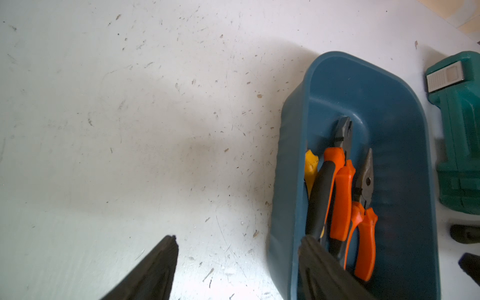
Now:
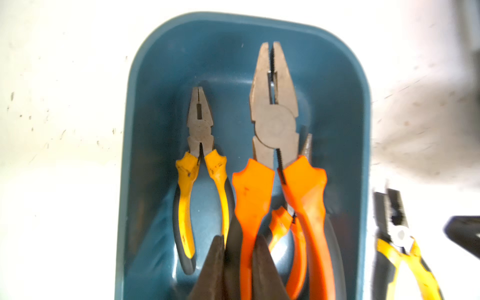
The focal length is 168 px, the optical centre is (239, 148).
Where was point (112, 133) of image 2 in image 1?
[191, 83]
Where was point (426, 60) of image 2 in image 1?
hidden
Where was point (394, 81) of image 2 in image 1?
hidden
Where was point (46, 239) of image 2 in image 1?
[89, 149]
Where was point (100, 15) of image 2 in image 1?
[213, 0]
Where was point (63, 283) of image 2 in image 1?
[86, 201]
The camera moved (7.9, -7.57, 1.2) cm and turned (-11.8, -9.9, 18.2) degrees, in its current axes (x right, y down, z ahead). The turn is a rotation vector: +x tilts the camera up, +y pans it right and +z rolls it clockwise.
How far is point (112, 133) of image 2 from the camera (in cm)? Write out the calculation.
Same point in image 1: (191, 83)
Lens distortion: small
Corrected for the turn = (191, 83) rotated by (11.8, 9.9, -18.2) degrees = (194, 59)
Parallax in x = 194 - 112 = 82 px
Pixels from centre = 194 - 239 = -45 px
Depth = (focal length · move right - pixels from centre · move ahead) / parallax = (168 · 7.9 - (-45) · 1.2) / 82 = (1327.2 - (-54)) / 82 = 1381.2 / 82 = 16.8 cm
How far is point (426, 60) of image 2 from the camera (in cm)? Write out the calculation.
Same point in image 1: hidden, so can't triangulate
Depth by eye ≈ 19.5 cm
